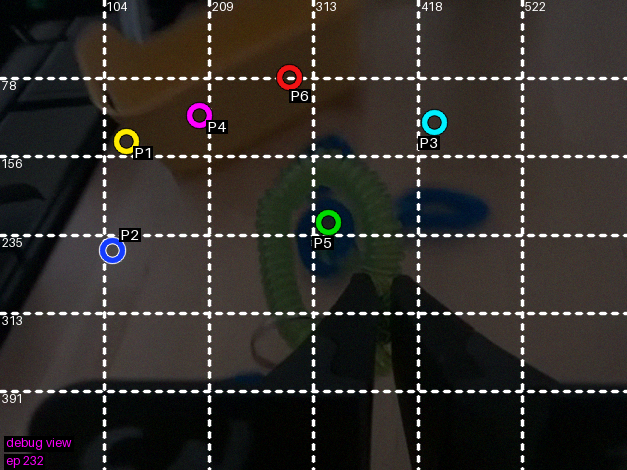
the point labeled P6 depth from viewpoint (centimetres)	31
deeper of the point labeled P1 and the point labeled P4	point labeled P1
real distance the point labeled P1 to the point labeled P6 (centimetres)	17
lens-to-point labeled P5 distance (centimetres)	28
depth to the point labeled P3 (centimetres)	32
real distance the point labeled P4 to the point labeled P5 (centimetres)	12
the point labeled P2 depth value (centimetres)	32
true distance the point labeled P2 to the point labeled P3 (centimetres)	26
